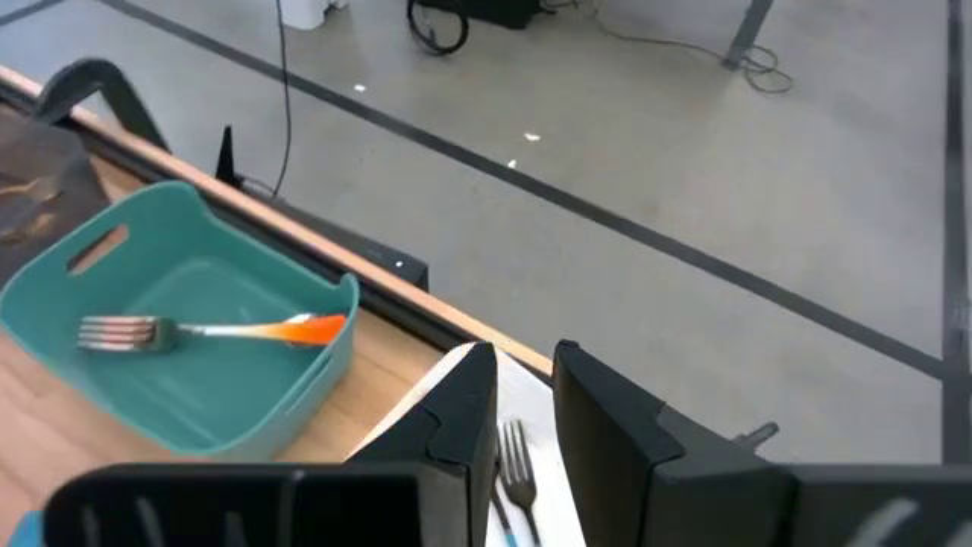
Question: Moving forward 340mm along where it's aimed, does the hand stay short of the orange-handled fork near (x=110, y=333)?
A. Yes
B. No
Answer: B.

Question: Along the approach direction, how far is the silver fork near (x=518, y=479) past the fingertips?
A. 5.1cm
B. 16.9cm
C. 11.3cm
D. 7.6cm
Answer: B.

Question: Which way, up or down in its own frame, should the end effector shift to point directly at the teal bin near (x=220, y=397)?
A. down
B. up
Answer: A.

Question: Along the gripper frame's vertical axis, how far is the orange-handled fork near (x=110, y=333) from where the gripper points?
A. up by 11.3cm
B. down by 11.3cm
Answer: B.

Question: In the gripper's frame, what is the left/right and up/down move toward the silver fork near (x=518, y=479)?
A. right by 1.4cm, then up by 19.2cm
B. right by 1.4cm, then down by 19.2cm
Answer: B.

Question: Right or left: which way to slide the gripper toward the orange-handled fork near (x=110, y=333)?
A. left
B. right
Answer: A.

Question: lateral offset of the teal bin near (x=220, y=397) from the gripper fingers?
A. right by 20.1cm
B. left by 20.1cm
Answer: B.

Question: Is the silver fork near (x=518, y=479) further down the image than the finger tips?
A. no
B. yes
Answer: B.

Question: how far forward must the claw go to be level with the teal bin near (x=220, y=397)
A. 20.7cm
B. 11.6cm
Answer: A.

